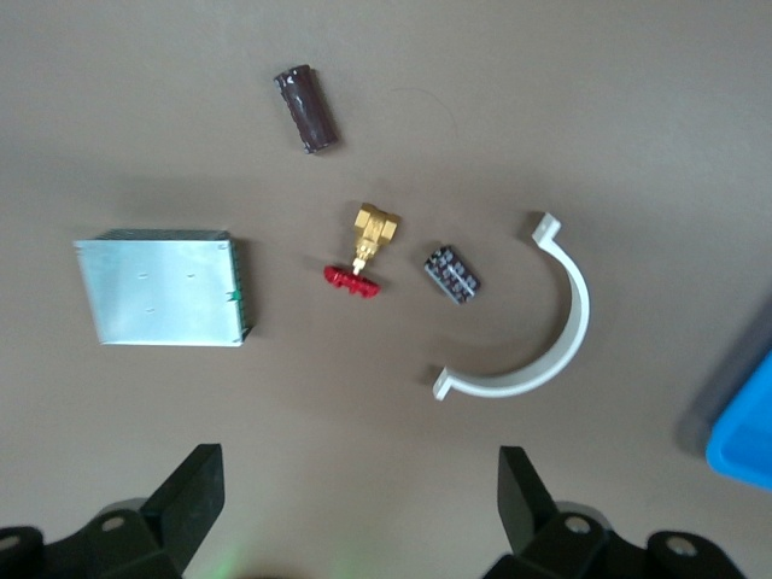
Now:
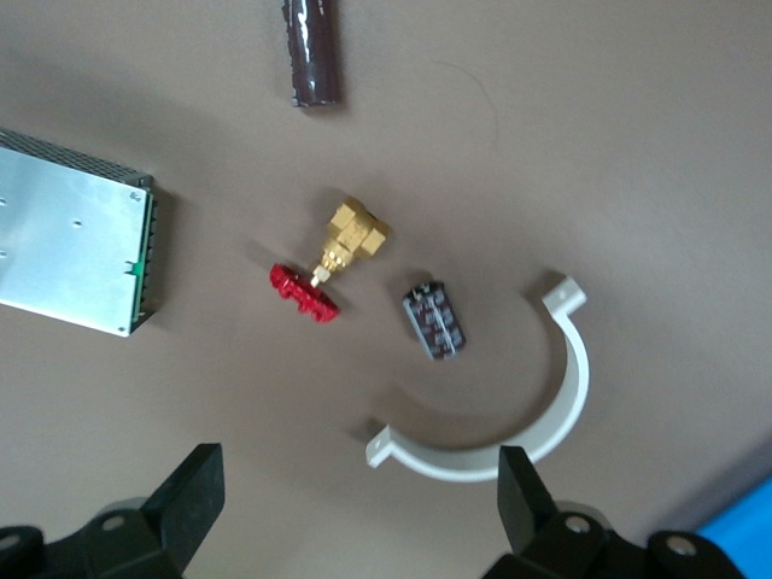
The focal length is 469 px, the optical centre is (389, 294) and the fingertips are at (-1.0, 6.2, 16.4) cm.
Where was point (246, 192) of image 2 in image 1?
[292, 222]
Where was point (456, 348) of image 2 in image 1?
[473, 290]
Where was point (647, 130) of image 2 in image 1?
[568, 86]
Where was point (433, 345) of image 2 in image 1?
[455, 293]
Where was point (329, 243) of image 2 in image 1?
[358, 240]
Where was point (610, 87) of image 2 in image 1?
[528, 64]
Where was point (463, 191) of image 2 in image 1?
[444, 173]
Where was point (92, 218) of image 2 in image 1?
[198, 270]
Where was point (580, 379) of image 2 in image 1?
[580, 291]
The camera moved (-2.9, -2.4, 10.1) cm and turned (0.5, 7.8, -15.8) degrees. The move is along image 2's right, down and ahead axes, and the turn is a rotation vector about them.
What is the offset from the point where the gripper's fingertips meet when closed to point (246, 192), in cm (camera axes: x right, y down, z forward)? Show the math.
In image 1: (292, 222)
Lens distortion: small
Corrected for the turn = (292, 222) rotated by (-0.5, -7.8, 15.8) degrees = (248, 190)
Shift in x = 248 - 246 = 2 px, too small to triangulate
Depth by eye ≈ 30.0 cm
Right of the camera = (x - centre x) × depth / focal length = (246 - 389) × 30.0 / 469 = -9.1 cm
Down from the camera = (y - centre y) × depth / focal length = (192 - 294) × 30.0 / 469 = -6.5 cm
Offset = (right, down, depth) - fingertips = (-9.1, -6.5, 30.0) - (-1.0, 6.2, 16.4) = (-8.1, -12.7, 13.6) cm
Would closing now pinch that exact spot? no
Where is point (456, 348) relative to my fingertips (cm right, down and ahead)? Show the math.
In image 1: (473, 290)
Lens distortion: small
Corrected for the turn = (473, 290) rotated by (-0.5, -7.8, 15.8) degrees = (406, 308)
Shift in x = 406 - 456 = -50 px
Pixels from centre = 406 - 389 = 17 px
Depth = (focal length × move right - pixels from centre × move ahead) / shift = (469 × (-2.9) - 17 × 10.1) / (-50) = (-1360.1 - 171.7) / (-50) = -1531.8 / (-50) = 30.6 cm
Right of the camera = (x - centre x) × depth / focal length = (456 - 389) × 30.6 / 469 = 4.4 cm
Down from the camera = (y - centre y) × depth / focal length = (348 - 294) × 30.6 / 469 = 3.5 cm
Offset = (right, down, depth) - fingertips = (4.4, 3.5, 30.6) - (-1.0, 6.2, 16.4) = (5.4, -2.7, 14.2) cm
Would closing now pinch that exact spot? no
